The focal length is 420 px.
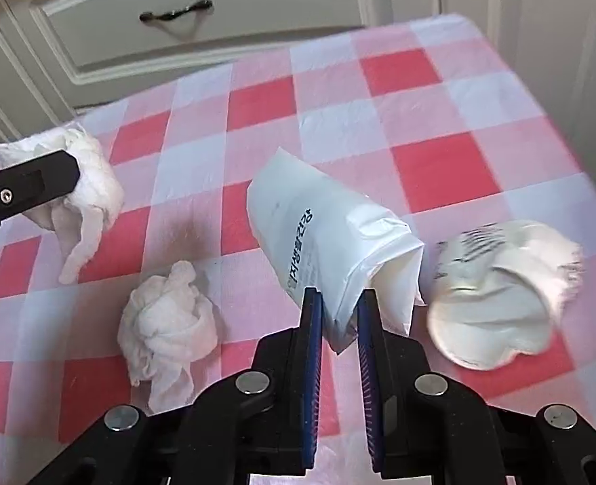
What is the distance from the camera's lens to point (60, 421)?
0.696 ft

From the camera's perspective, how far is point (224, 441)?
0.214ft

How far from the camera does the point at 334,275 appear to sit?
0.122m

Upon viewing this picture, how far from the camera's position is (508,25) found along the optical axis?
0.420 meters

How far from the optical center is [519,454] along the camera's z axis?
2.51 inches

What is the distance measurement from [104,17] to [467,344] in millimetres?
680

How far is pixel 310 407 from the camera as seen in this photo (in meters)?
0.077

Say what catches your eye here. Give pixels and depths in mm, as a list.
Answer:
- white packet (324, 227): 129 mm
- crushed cup (501, 295): 144 mm
- bench (399, 106): 283 mm

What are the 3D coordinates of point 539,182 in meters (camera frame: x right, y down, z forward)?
(0.145, -0.034, 0.220)

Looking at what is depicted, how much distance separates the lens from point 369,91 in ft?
0.983

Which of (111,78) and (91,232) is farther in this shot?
(111,78)

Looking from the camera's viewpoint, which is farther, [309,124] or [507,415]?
[309,124]

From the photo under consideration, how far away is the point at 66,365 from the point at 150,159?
0.569 ft

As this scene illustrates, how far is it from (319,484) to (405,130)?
0.728 ft

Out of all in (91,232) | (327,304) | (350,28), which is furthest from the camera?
(350,28)

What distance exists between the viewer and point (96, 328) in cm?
24.4

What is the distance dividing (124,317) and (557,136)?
0.286 meters

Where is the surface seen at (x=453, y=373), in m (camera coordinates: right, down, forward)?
(0.071, 0.062, 0.179)
